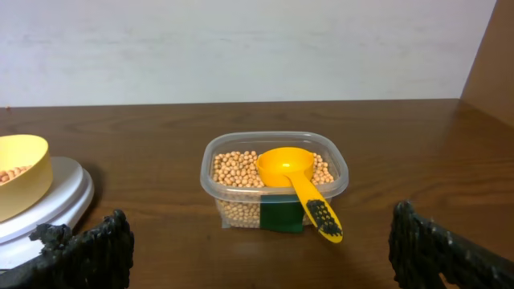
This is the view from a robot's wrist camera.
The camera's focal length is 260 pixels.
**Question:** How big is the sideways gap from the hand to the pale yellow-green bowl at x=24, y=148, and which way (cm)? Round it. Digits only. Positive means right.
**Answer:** -29

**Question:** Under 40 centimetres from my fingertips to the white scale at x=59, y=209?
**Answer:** yes

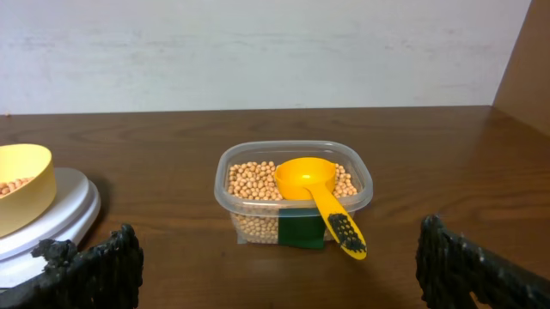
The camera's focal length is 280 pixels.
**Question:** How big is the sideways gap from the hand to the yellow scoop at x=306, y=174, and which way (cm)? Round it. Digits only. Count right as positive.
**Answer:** +4

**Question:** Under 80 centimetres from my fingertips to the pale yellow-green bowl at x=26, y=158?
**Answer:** yes

